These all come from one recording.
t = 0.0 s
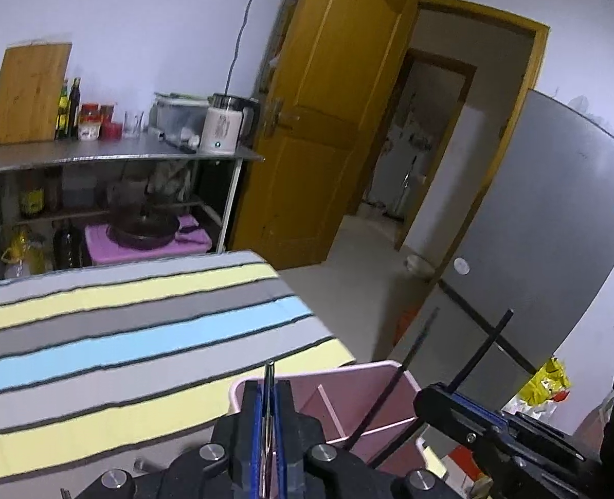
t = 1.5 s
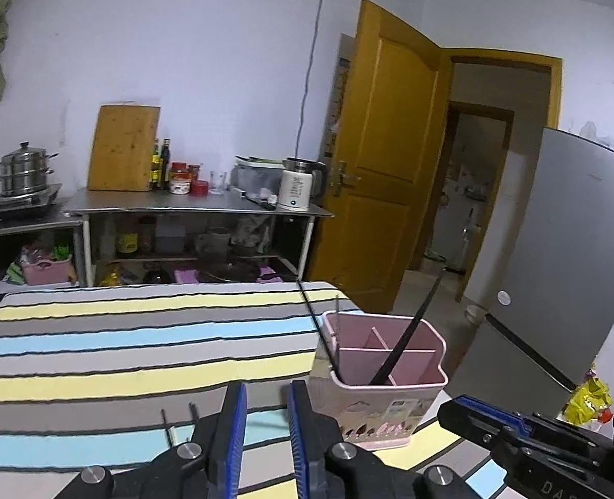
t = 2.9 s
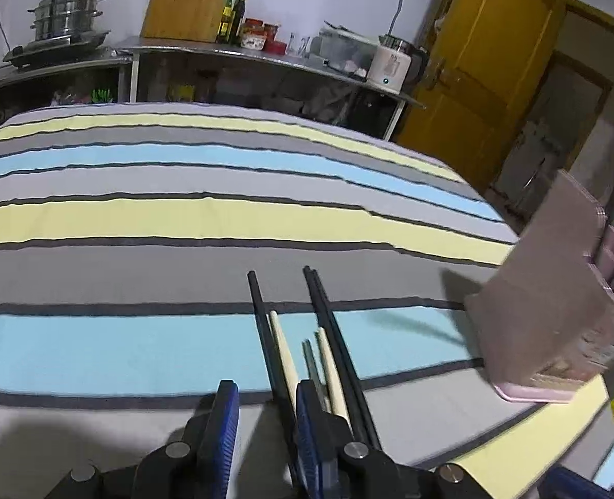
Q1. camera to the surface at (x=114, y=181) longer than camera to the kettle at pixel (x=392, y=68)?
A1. no

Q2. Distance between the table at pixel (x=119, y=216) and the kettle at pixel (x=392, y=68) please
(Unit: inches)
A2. ~47.0 inches

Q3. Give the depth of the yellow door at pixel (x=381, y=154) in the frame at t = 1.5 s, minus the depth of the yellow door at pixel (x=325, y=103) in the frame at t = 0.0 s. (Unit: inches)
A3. 9.1 inches

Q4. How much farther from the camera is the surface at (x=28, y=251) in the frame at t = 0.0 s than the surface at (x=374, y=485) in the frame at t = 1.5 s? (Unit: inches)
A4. 36.4 inches

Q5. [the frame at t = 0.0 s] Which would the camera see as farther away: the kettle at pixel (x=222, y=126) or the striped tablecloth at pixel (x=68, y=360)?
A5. the kettle

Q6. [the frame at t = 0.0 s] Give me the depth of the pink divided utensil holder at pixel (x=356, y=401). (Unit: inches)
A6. ~9.3 inches

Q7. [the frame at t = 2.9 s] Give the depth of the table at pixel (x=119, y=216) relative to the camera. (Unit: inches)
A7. ~7.3 inches

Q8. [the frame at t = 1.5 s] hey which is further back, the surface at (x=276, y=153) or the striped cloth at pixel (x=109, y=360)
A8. the surface at (x=276, y=153)

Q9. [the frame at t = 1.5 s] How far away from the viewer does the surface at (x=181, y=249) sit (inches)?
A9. ~60.1 inches

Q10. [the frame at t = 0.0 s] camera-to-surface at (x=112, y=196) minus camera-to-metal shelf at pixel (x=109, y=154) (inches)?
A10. ~13.0 inches

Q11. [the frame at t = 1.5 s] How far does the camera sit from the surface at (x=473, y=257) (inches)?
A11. ~113.1 inches

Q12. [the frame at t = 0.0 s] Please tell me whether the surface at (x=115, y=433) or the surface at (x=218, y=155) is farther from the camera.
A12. the surface at (x=218, y=155)

